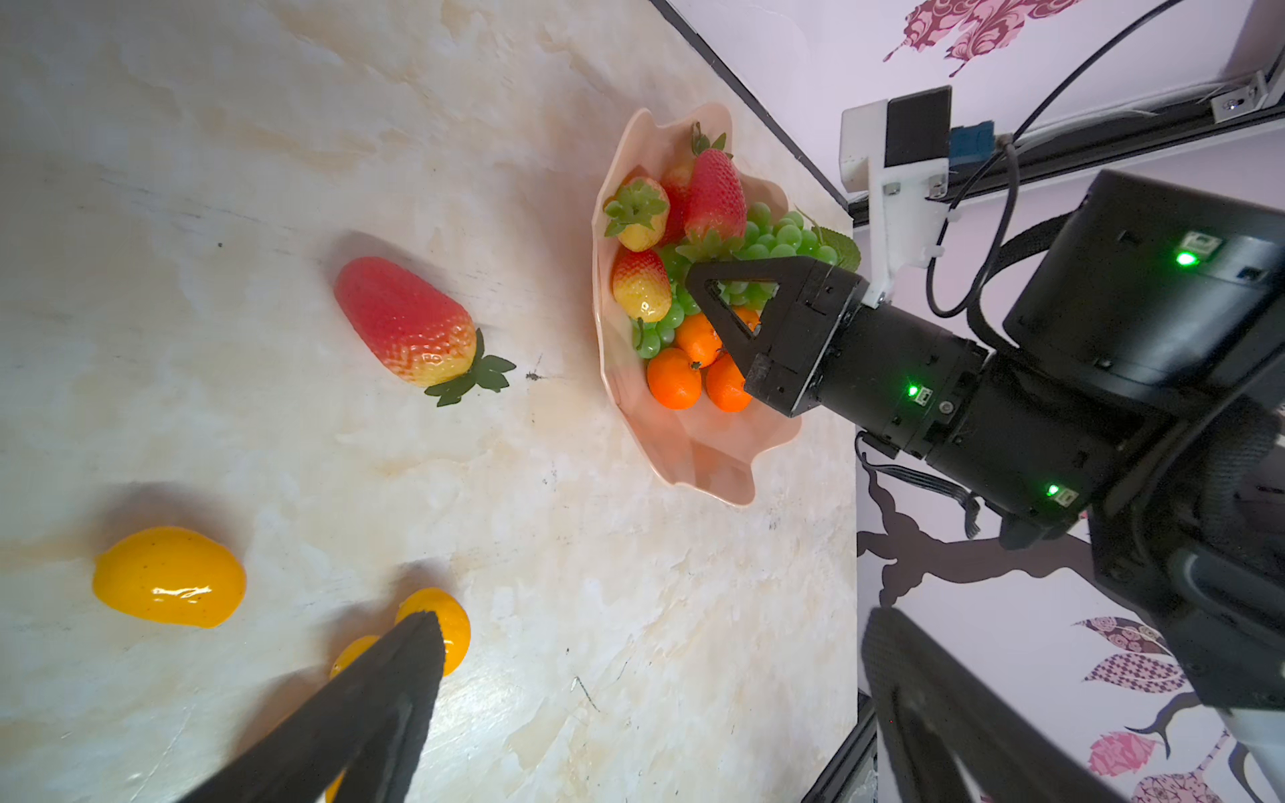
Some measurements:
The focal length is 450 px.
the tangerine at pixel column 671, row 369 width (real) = 3.5cm.
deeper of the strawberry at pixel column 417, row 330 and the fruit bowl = The fruit bowl.
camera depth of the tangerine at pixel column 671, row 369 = 31.1cm.
